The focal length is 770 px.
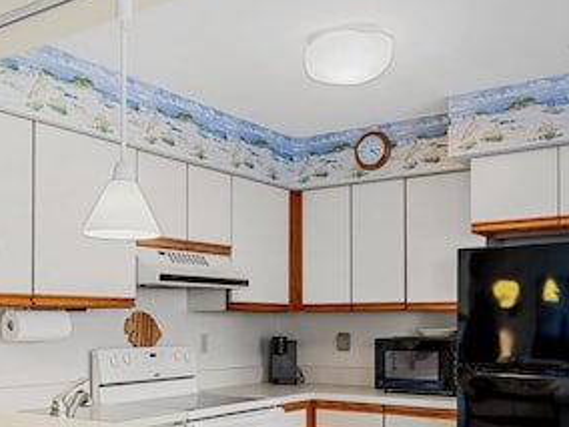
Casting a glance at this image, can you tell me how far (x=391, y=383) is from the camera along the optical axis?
4177 mm

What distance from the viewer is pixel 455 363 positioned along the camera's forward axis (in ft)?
12.3

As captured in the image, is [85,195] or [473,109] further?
[473,109]

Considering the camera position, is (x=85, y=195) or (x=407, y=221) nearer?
(x=85, y=195)

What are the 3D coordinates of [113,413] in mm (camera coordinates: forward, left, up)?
(3258, 757, -885)

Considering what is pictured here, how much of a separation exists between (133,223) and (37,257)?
1.31 m

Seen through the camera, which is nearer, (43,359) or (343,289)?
(43,359)

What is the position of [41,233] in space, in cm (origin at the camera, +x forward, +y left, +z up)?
(301, 98, -8)

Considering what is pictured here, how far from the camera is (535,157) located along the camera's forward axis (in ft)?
12.3

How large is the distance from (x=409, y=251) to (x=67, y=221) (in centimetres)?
195

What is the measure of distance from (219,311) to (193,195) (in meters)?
0.77

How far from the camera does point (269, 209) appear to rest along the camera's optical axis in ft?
14.7

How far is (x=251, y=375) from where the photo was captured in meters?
4.75

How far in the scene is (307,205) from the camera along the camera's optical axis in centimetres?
468

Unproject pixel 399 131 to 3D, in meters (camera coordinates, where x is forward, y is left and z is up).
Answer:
(4.37, -0.62, 0.44)

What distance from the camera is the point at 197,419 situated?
333 centimetres

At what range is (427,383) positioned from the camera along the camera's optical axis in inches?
160

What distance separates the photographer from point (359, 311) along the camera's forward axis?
4.52 meters

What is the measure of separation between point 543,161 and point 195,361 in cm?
208

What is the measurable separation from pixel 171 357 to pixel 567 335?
6.43 ft

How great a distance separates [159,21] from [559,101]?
189 cm
